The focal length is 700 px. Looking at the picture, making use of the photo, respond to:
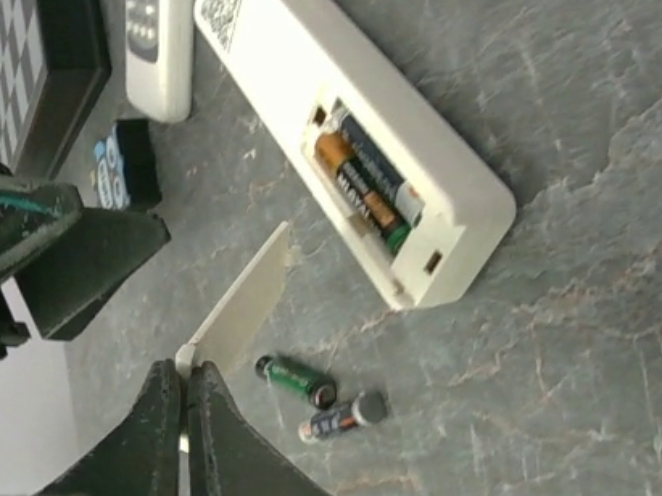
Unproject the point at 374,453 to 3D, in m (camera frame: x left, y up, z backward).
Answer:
(-0.013, -0.066, -0.228)

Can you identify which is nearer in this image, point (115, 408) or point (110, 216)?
point (110, 216)

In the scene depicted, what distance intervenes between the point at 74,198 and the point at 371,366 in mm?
111

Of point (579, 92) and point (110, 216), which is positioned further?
point (110, 216)

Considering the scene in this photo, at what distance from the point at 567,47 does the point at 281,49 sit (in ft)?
0.272

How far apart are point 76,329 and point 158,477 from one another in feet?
0.752

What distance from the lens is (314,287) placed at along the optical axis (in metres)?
0.248

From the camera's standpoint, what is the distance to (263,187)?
0.272 metres

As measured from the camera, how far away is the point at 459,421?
0.194 meters

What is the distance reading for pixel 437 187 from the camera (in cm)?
16.3

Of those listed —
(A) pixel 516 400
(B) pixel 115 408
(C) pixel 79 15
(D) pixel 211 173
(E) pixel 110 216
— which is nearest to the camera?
(A) pixel 516 400

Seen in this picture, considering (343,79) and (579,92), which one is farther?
(343,79)

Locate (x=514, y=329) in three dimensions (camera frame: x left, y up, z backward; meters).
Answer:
(-0.042, -0.020, -0.175)

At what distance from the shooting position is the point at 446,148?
0.570 feet

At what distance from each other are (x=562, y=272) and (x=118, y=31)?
31.8 centimetres

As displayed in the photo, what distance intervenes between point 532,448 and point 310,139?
3.96 inches

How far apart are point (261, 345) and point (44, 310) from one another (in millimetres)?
95

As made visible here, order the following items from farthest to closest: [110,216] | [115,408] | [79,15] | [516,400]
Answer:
1. [115,408]
2. [79,15]
3. [110,216]
4. [516,400]

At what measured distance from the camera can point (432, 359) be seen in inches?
7.91

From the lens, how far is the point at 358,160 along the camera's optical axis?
7.51 inches

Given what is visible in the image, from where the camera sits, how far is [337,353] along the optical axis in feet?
0.790

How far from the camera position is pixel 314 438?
24.5 cm

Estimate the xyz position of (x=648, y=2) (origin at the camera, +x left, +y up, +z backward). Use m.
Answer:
(-0.056, 0.044, -0.143)
